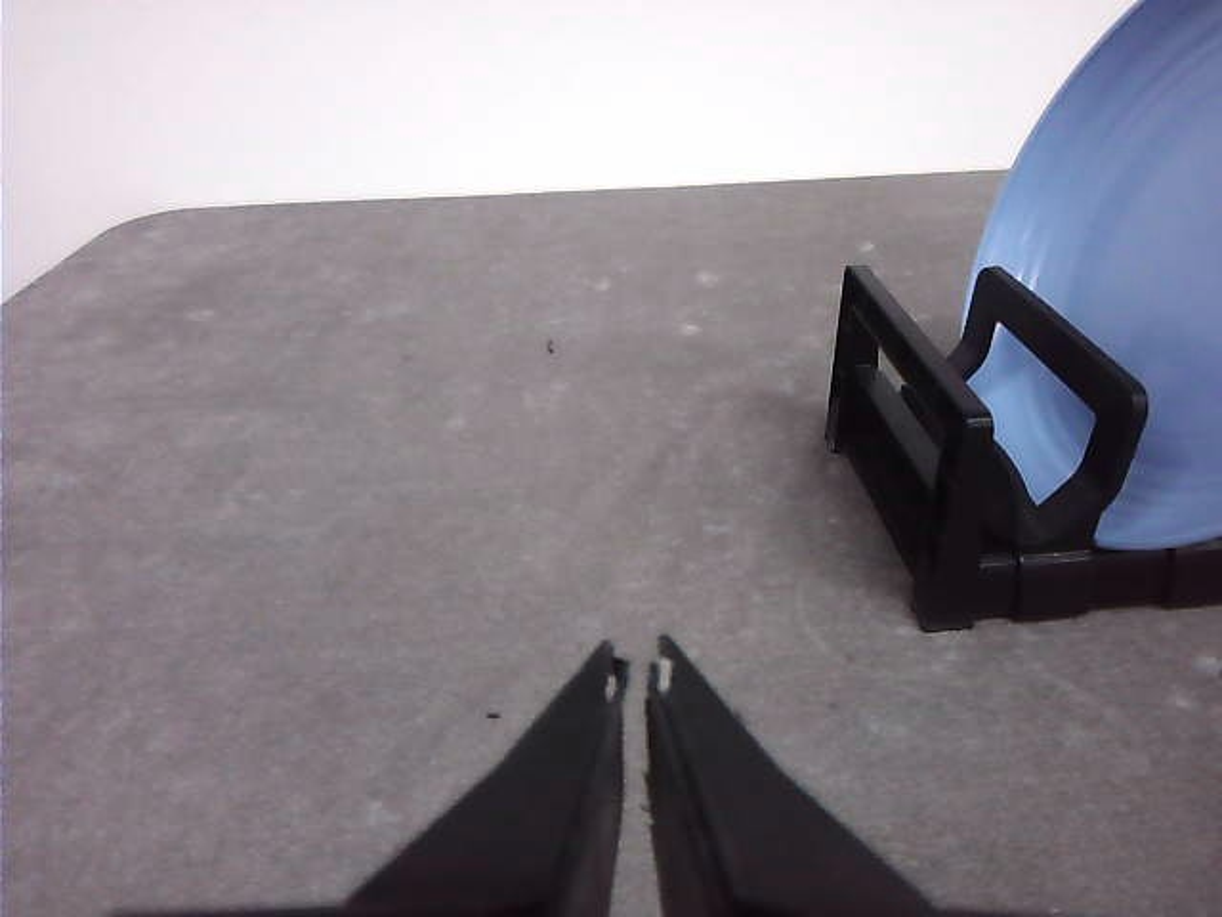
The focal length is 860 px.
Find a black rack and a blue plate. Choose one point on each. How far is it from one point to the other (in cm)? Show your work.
Black rack: pixel (990, 553), depth ≈ 27.8 cm
Blue plate: pixel (1104, 220), depth ≈ 33.9 cm
Gap in the image plane ≈ 14.1 cm
Depth gap = 33.9 - 27.8 = 6.1 cm
Total distance = √(gap in the image plane² + depth gap²) = √(14.1² + 6.1²) = 15.4 cm
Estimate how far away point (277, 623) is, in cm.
29.7
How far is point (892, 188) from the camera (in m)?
0.666
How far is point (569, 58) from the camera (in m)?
0.646
